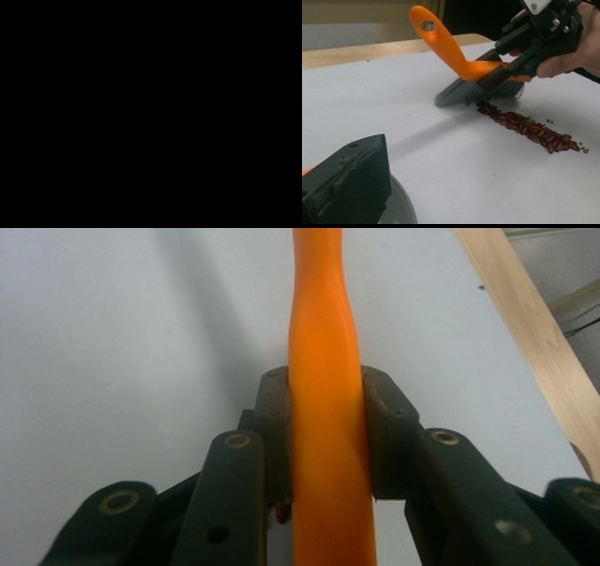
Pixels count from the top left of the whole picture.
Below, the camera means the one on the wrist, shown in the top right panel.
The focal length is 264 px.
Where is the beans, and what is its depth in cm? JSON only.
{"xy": [532, 130], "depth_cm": 35.9}
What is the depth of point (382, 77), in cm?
37.9
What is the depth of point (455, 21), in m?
1.377
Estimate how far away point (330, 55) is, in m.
0.424
